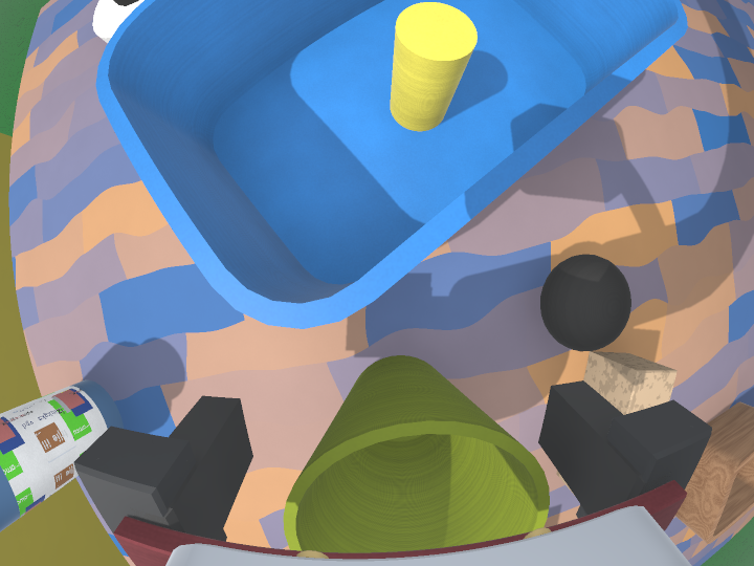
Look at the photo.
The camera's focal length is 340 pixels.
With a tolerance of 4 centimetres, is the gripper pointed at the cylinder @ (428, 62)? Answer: No.
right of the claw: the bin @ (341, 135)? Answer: No.
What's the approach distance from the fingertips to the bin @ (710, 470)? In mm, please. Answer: 11 millimetres.
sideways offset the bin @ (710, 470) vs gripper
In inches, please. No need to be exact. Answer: 8 inches to the right.
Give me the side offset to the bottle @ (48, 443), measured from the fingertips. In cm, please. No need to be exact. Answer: 16 centimetres to the left.
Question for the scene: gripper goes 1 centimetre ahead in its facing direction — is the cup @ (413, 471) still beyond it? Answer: Yes.
